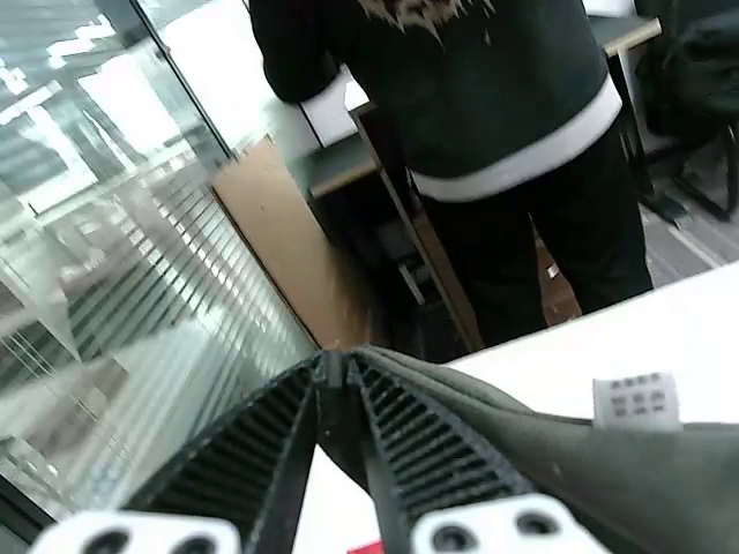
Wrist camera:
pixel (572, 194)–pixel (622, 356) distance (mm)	457
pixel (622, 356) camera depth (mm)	517
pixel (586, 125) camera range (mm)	801
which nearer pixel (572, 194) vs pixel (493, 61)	pixel (493, 61)
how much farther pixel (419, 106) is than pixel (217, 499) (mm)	702
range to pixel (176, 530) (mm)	69
